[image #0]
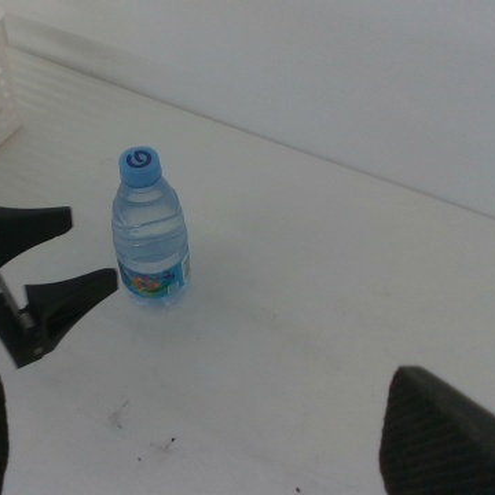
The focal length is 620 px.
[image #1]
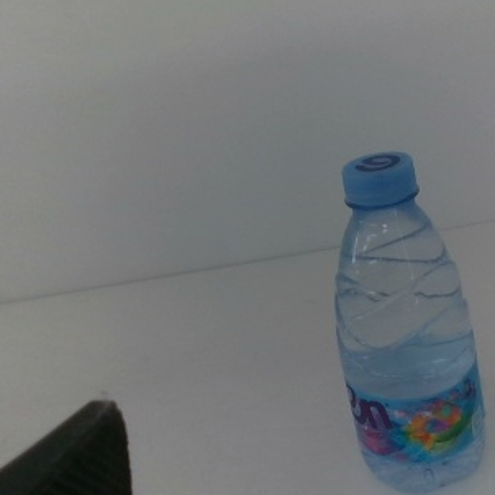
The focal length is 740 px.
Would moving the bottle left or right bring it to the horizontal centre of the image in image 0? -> right
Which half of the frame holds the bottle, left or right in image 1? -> right
